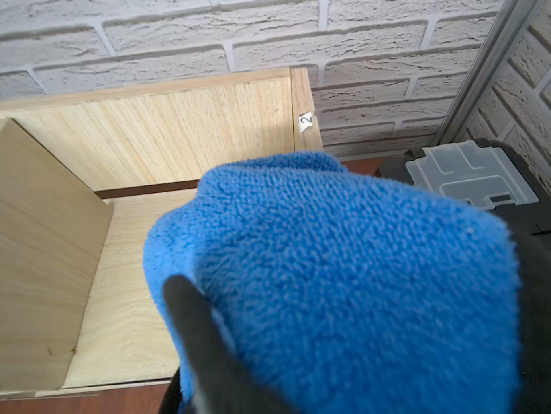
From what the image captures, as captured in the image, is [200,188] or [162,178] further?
[162,178]

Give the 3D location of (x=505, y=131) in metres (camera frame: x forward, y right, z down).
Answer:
(0.432, 0.392, -0.119)

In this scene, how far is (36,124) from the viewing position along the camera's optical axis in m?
0.186

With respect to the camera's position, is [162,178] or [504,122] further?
[504,122]

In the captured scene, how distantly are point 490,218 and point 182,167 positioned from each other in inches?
8.29

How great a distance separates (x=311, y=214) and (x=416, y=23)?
465 mm

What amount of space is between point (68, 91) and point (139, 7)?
0.199 m

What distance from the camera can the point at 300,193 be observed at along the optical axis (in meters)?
0.071

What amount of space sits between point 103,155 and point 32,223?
2.36 inches

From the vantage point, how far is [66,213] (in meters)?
0.216

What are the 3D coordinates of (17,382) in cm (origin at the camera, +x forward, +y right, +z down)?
(17.3, -15.4, 9.8)

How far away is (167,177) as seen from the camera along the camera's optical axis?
0.235 m

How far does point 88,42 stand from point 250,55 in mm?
231

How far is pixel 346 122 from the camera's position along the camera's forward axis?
53.3 centimetres

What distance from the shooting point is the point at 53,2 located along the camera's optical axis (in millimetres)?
354

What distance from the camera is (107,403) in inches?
16.43

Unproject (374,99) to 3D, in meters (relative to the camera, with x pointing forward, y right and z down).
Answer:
(0.495, 0.188, -0.189)

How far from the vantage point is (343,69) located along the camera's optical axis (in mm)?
444

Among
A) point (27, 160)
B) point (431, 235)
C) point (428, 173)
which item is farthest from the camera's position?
point (428, 173)

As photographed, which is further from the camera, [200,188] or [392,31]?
[392,31]

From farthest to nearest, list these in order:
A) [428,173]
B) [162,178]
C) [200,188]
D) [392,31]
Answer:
[392,31]
[428,173]
[162,178]
[200,188]

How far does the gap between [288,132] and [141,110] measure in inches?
3.96

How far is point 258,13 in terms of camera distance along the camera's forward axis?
37.2 cm
